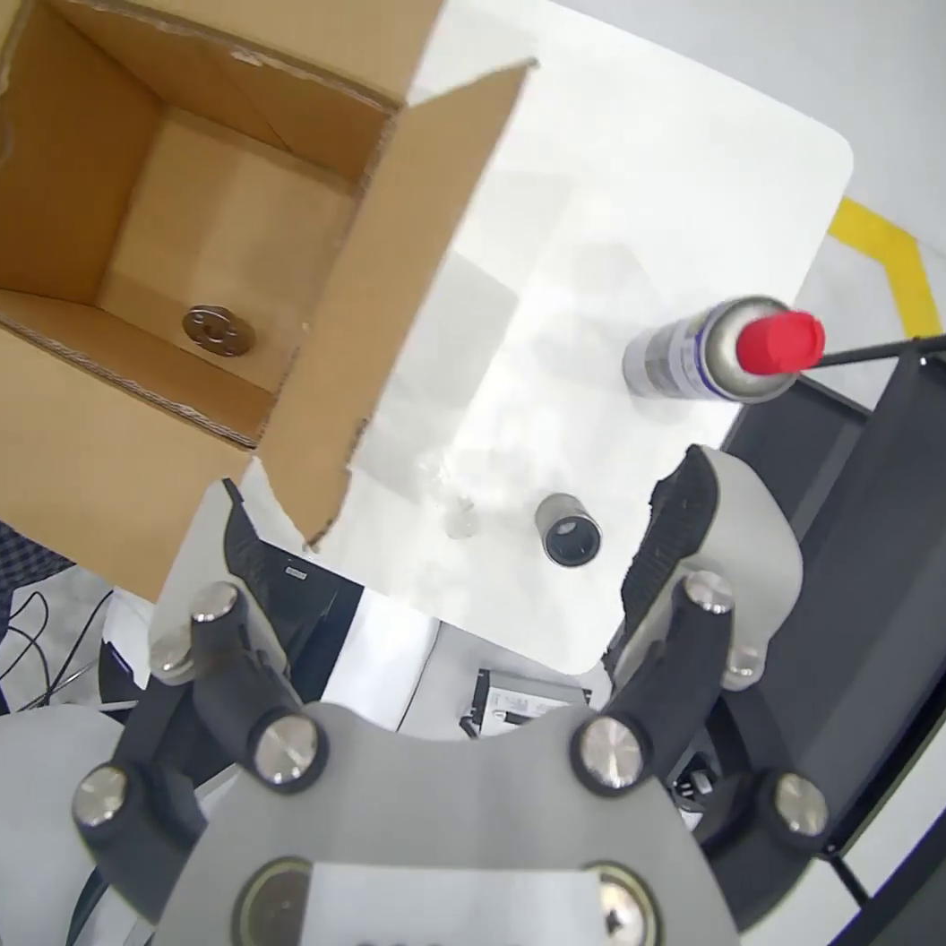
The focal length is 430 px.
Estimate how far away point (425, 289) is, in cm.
17.0
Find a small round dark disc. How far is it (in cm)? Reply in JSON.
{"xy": [217, 331], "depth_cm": 39.8}
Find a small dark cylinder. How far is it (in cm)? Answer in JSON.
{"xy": [569, 532], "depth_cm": 37.2}
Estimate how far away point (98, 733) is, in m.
0.378
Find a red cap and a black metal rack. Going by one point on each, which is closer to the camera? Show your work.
Red cap: pixel (782, 343), depth ≈ 21.5 cm
Black metal rack: pixel (920, 503), depth ≈ 59.9 cm
Compare the depths: 21.5 < 59.9
Closer: red cap
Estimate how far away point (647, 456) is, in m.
0.422
